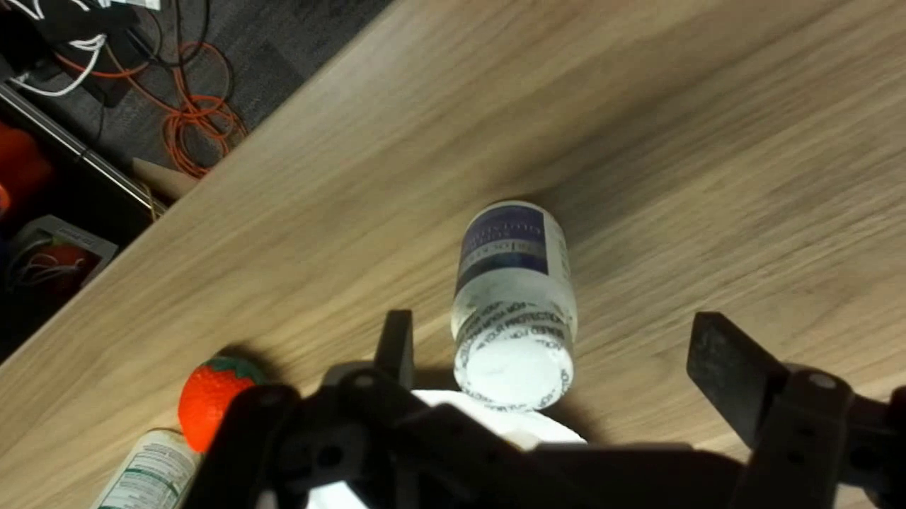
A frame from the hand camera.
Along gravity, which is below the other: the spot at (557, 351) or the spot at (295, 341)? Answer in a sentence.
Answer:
The spot at (295, 341) is lower.
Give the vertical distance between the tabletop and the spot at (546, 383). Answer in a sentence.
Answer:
Its height is 8.4 centimeters.
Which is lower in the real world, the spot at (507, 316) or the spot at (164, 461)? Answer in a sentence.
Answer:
It's the spot at (164, 461).
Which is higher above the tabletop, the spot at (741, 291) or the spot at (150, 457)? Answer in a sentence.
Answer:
The spot at (150, 457) is higher.
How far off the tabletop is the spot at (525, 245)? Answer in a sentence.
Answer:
It's 4.0 centimeters up.
